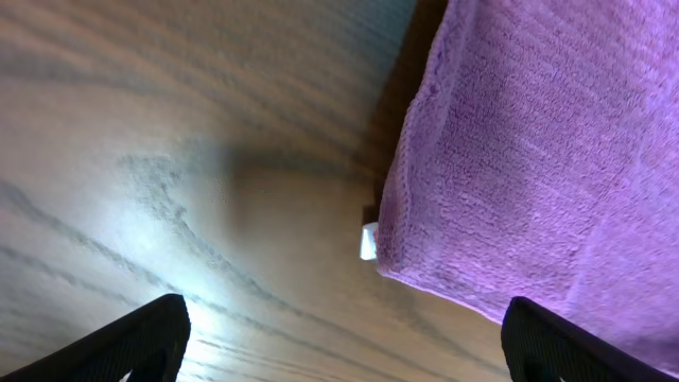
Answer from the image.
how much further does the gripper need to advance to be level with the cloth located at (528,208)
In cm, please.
8.7 cm

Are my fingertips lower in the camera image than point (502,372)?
no

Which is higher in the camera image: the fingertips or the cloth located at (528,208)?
the cloth located at (528,208)

